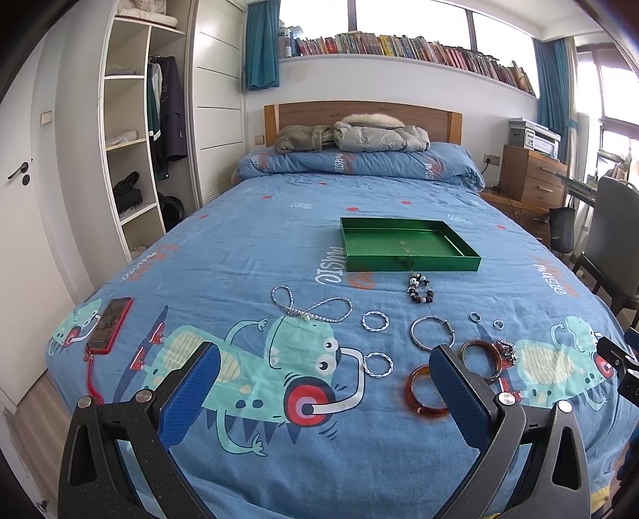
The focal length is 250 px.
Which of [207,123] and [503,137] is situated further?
[503,137]

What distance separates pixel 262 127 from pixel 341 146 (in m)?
0.90

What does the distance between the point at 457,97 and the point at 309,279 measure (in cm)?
201.3

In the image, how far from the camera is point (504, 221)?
2.623 feet

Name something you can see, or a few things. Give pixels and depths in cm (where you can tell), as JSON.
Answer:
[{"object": "large silver hoop", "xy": [432, 338]}, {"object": "green tray", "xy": [411, 264], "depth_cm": 46.5}, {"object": "silver necklace", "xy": [310, 310]}, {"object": "red phone", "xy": [110, 325]}, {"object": "wardrobe", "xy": [132, 152], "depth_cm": 93.1}, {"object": "beaded bracelet", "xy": [419, 290]}]

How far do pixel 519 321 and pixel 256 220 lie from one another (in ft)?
2.45

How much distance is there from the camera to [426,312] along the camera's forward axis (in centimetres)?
37.3

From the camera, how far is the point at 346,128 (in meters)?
1.31

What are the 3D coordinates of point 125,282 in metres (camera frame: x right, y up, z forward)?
(-0.518, -0.026, 0.484)

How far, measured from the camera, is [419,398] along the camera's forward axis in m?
0.25

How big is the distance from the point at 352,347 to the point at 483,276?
347mm

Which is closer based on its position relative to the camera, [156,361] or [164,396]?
[164,396]

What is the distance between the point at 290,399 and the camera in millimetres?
267

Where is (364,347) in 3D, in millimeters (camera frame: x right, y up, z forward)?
(55, -105, 328)

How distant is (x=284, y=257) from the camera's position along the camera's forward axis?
530 millimetres

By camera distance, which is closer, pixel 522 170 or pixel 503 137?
pixel 522 170

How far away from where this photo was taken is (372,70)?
1.41 m

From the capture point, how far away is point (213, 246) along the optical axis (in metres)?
0.60
